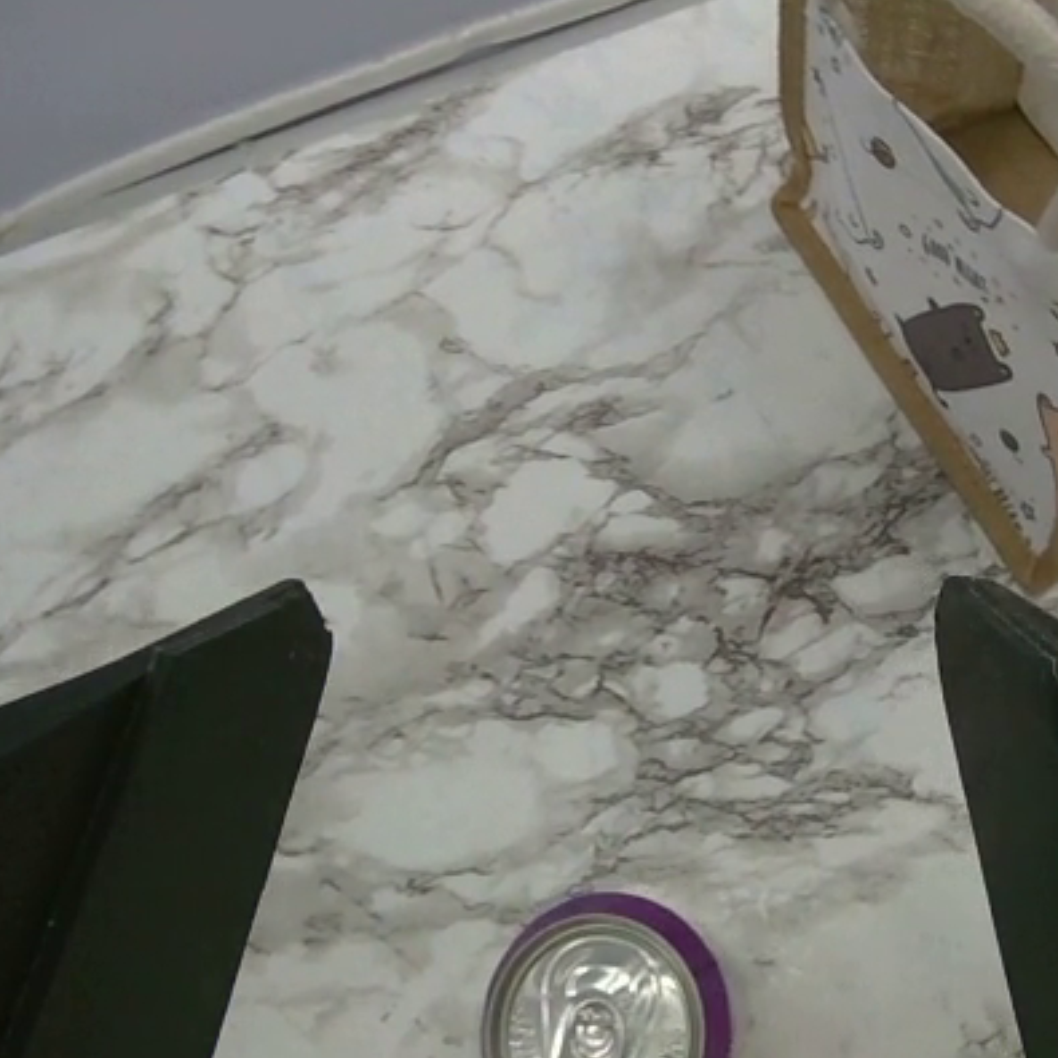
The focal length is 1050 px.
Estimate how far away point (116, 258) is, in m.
0.532
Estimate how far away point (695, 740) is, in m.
0.394
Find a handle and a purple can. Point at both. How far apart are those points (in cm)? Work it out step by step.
Handle: at (1024, 30), depth ≈ 21.8 cm
Purple can: at (606, 1000), depth ≈ 25.7 cm
Difference in the image plane ≈ 24.0 cm
Depth difference = 25.7 − 21.8 = 3.9 cm
Total distance = √(difference in the image plane² + depth difference²) = √(24.0² + 3.9²) = 24.3 cm
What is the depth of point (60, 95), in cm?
53.0
